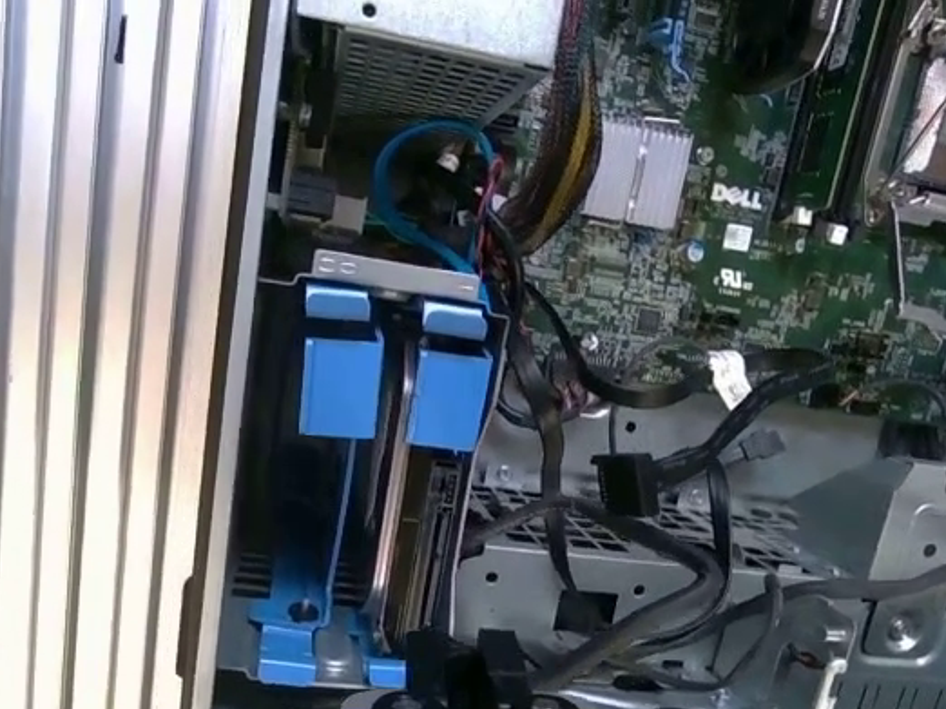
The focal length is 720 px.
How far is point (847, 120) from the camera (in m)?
0.30
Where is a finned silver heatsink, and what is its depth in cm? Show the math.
Location: (642, 173)
Edges: (628, 222), (651, 119)
Apparent span = sqrt((651 - 628)^2 + (222 - 119)^2) = 106 px
Real span ≈ 4.4 cm
Distance = focal length * real span / apparent span = 720 * 4.4 / 106 = 29.9 cm
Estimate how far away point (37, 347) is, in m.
0.33
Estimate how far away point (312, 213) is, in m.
0.20
